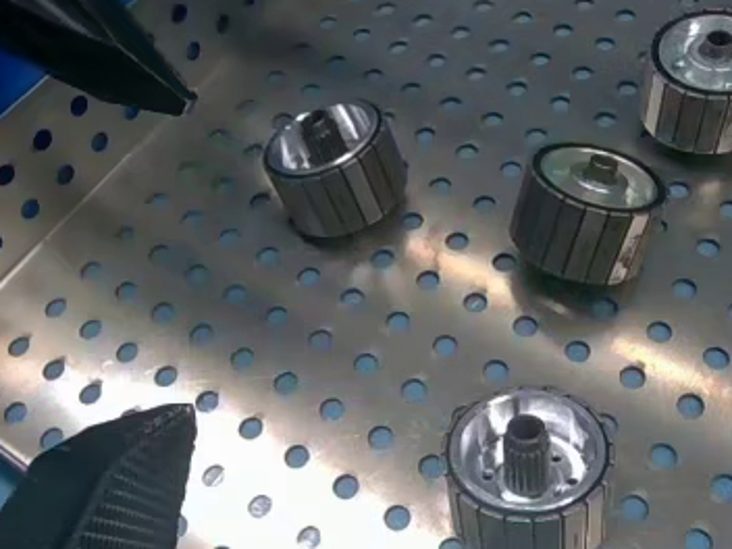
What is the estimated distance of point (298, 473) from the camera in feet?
0.684

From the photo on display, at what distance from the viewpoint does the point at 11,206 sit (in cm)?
24.7

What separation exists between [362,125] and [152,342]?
8.7 cm

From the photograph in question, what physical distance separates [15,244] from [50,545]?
207 millimetres

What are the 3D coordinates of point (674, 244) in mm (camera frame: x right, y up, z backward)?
(89, 9, -236)

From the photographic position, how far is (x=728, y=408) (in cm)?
20.6

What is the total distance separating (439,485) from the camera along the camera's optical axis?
203 mm

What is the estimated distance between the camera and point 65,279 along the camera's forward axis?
0.253m

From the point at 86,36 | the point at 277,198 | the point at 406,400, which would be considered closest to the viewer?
the point at 86,36

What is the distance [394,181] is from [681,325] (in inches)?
3.56

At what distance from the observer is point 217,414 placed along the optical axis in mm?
221

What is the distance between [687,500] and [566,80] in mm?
145

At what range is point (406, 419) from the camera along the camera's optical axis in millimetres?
214

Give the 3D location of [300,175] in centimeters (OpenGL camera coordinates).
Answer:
(-1.8, 2.7, -23.0)

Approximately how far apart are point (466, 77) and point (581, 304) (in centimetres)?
9.6

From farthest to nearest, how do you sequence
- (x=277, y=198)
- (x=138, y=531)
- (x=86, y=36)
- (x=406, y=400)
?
(x=277, y=198) > (x=406, y=400) > (x=86, y=36) > (x=138, y=531)

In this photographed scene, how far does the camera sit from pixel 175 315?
0.791 ft

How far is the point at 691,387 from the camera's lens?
0.210 metres

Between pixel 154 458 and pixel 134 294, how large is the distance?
16.4cm

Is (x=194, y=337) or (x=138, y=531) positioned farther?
(x=194, y=337)

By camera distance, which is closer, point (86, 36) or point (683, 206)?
point (86, 36)

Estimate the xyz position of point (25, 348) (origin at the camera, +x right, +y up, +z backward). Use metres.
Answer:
(-0.100, -0.022, -0.241)
